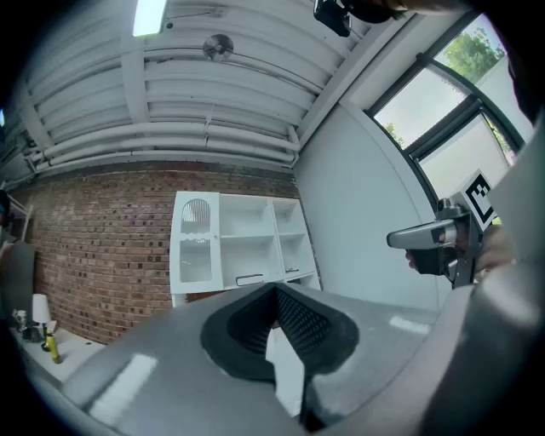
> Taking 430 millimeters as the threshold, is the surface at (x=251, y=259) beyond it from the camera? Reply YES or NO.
YES
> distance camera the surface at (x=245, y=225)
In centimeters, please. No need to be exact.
Looks like 111 centimeters.
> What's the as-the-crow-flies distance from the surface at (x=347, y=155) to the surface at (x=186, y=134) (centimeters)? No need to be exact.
152 centimeters
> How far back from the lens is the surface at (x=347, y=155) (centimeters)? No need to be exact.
It's roughly 100 centimeters from the lens.
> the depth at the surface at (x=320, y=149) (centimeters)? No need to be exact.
About 128 centimeters.
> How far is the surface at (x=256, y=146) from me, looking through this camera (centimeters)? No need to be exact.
Estimated at 124 centimeters.
